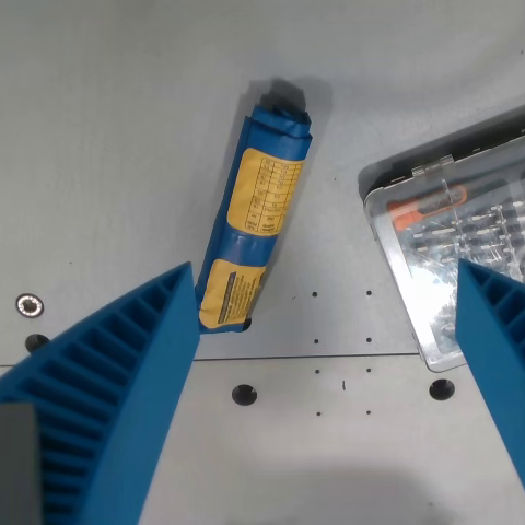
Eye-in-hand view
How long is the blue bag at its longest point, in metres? Judging from the image, the blue bag is about 0.151m long.
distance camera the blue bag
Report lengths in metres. The distance from the camera to the blue bag comes out to 0.379m.
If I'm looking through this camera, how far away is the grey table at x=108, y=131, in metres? The grey table appears at a camera distance of 0.390m.
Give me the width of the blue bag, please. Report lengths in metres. The real-world width of the blue bag is close to 0.038m.
